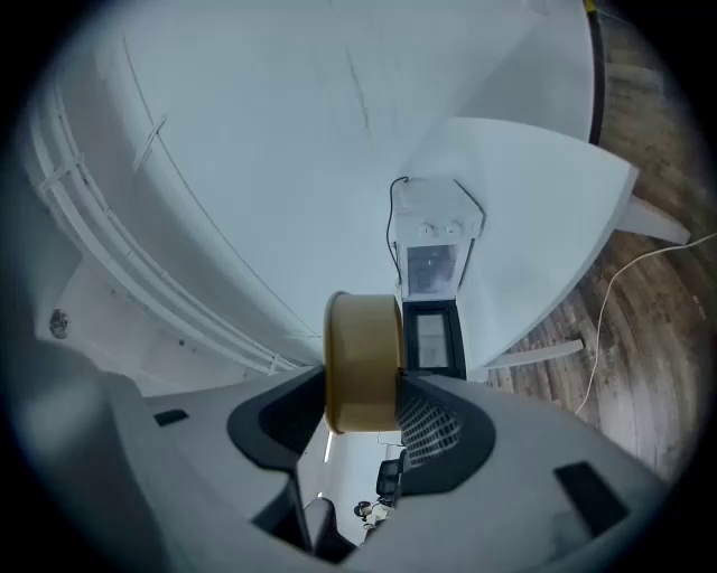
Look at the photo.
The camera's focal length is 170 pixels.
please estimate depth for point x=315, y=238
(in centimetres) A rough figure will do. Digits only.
103
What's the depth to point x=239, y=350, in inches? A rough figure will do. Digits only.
73
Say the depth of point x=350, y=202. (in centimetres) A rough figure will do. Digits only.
81
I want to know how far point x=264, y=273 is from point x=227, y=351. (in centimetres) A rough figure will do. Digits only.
121
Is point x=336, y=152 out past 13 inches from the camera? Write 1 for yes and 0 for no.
1
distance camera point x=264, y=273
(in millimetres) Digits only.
1400
